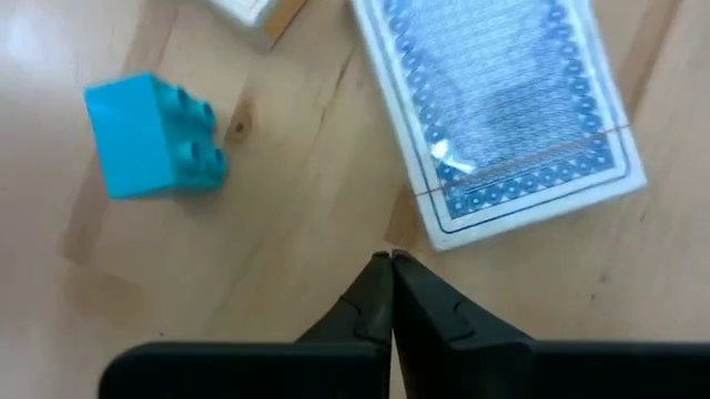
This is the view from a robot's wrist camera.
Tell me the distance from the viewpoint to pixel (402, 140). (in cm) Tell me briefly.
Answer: 10.5 centimeters, roughly.
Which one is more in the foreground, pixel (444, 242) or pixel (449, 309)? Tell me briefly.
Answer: Pixel (449, 309), by the look of it.
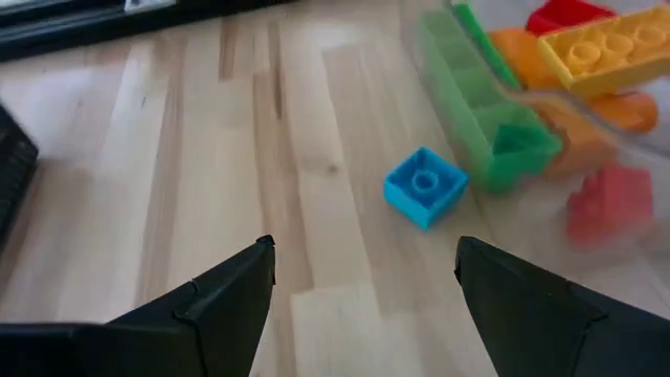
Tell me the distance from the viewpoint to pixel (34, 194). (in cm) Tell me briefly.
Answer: 23.5 centimeters, roughly.
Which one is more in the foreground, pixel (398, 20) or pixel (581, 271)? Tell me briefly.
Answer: Pixel (581, 271), by the look of it.
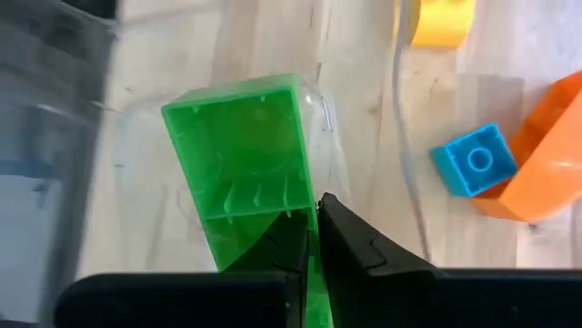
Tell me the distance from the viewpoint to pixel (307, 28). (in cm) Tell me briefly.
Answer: 20.0 centimeters, roughly.
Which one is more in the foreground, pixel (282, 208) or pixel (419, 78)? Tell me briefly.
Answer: Pixel (282, 208), by the look of it.
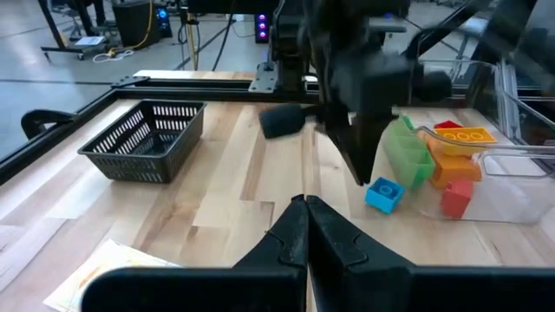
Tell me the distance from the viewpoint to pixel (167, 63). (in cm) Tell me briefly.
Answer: 353.7 centimeters, roughly.
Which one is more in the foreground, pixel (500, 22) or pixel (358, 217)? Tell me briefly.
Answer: Pixel (358, 217), by the look of it.
